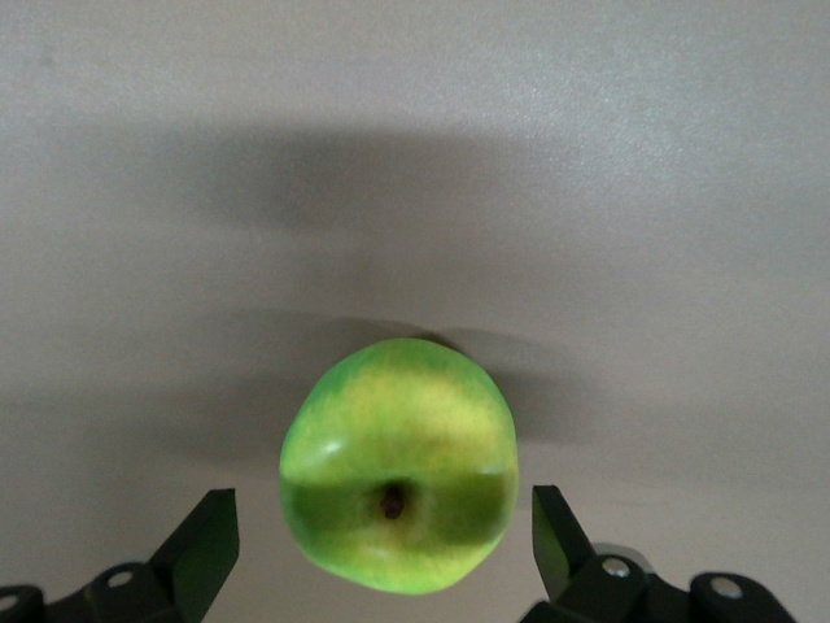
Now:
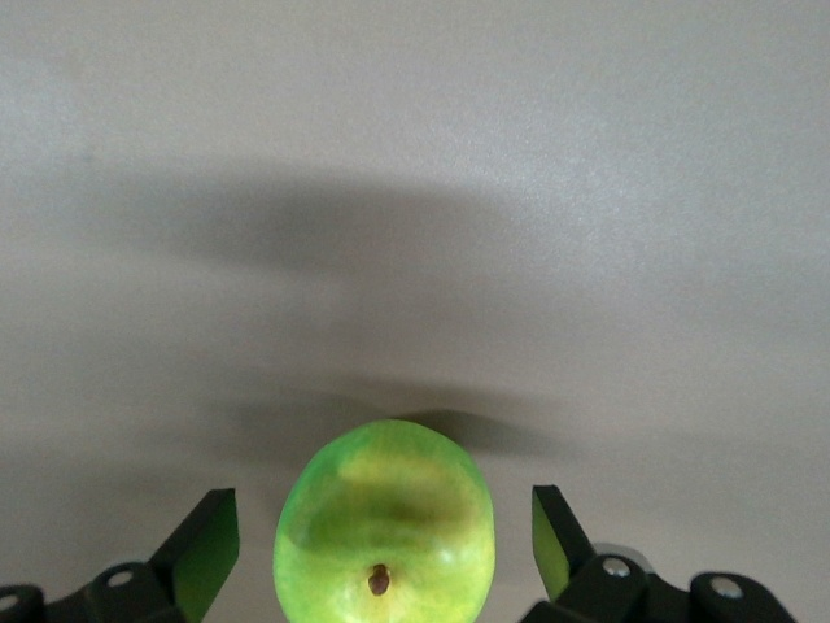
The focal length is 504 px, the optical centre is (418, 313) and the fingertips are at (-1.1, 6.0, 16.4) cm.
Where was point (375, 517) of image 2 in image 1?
[384, 436]
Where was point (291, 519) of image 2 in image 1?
[294, 443]
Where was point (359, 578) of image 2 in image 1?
[371, 502]
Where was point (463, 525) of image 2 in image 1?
[482, 441]
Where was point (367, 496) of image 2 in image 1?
[374, 414]
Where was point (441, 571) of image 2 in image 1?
[459, 491]
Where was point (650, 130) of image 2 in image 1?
out of view
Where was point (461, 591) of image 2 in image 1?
[481, 511]
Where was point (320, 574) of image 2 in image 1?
[328, 498]
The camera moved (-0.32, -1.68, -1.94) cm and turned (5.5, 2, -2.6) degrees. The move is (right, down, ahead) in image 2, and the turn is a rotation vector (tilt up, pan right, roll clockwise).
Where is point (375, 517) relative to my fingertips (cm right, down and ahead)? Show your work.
In image 1: (384, 436)
Lens distortion: small
Corrected for the turn = (384, 436) rotated by (-5.5, -2, 2.6) degrees = (358, 487)
Disparity in y = 487 - 517 = -30 px
Pixels from centre = 487 - 313 = 174 px
Depth = (focal length × move down - pixels from centre × move ahead) / disparity = (504 × (-1.68) - 174 × (-1.94)) / (-30) = (-846.72 - (-337.56)) / (-30) = -509.16 / (-30) = 17.0 cm
Right of the camera = (x - centre x) × depth / focal length = (375 - 418) × 17.0 / 504 = -1.5 cm
Down from the camera = (y - centre y) × depth / focal length = (517 - 313) × 17.0 / 504 = 6.9 cm
From the fingertips = (right, down, depth) - fingertips = (-1.5, 6.9, 17.0) - (-1.1, 6.0, 16.4) = (-0.4, 0.9, 0.6) cm
If I closed now, would that point be between the fingertips? maybe
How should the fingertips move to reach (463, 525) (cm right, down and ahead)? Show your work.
In image 1: (482, 441)
Lens distortion: small
Corrected for the turn = (482, 441) rotated by (-5.5, -2, 2.6) degrees = (459, 496)
Disparity in y = 496 - 525 = -29 px
Pixels from centre = 496 - 313 = 183 px
Depth = (focal length × move down - pixels from centre × move ahead) / disparity = (504 × (-1.68) - 183 × (-1.94)) / (-29) = (-846.72 - (-355.02)) / (-29) = -491.7 / (-29) = 17.0 cm
Right of the camera = (x - centre x) × depth / focal length = (463 - 418) × 17.0 / 504 = 1.5 cm
Down from the camera = (y - centre y) × depth / focal length = (525 - 313) × 17.0 / 504 = 7.2 cm
From the fingertips = (right, down, depth) - fingertips = (1.5, 7.2, 17.0) - (-1.1, 6.0, 16.4) = (2.6, 1.2, 0.6) cm
If I closed now, would that point be between the fingertips? maybe
